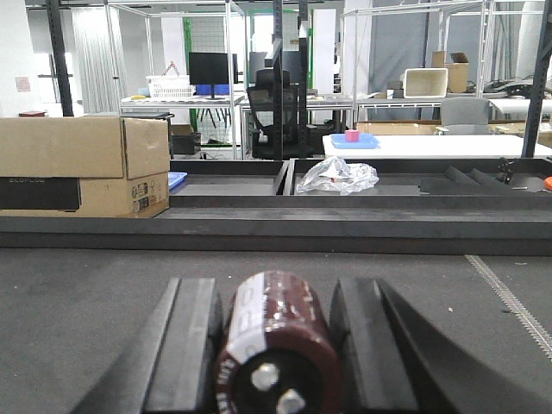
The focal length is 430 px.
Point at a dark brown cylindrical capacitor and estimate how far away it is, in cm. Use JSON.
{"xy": [274, 346], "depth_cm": 8.6}
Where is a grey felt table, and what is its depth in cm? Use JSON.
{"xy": [78, 294], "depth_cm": 78.6}
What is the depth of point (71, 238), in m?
0.965
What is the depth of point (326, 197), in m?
1.171
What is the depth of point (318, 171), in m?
1.587
